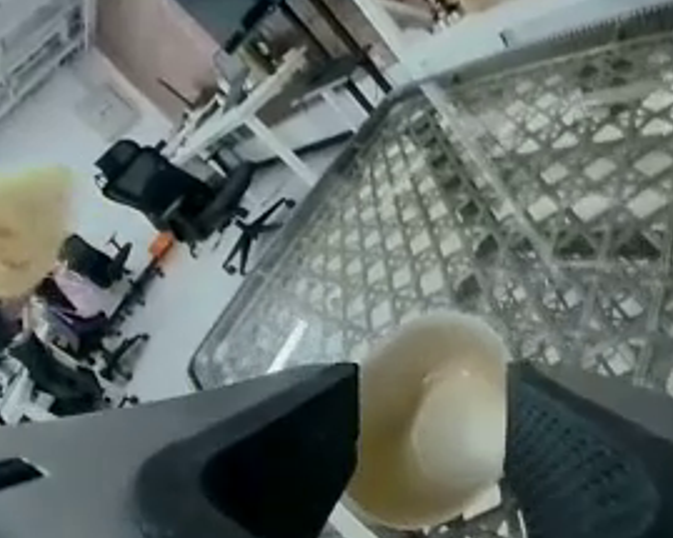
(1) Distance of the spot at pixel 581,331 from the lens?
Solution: 19.9 centimeters.
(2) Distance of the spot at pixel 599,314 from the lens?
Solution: 19.4 centimeters.
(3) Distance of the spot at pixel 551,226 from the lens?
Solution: 25.3 centimeters.
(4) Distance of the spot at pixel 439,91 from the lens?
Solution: 52.7 centimeters.
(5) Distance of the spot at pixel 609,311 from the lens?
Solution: 18.9 centimeters.
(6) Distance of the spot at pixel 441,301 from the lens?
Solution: 30.2 centimeters.
